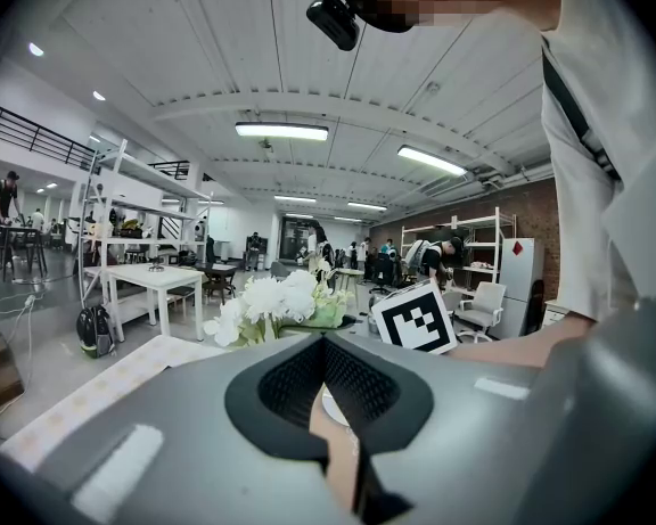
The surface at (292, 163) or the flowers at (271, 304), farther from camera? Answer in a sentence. The surface at (292, 163) is further away.
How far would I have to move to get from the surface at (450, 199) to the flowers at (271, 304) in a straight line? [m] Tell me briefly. approx 5.27 m
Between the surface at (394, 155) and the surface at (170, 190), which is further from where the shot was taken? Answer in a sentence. It's the surface at (394, 155).
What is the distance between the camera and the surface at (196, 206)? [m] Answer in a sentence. The depth is 2.91 m.
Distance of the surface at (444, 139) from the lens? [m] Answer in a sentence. It's roughly 1.78 m from the lens.
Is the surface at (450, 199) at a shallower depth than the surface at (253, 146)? no
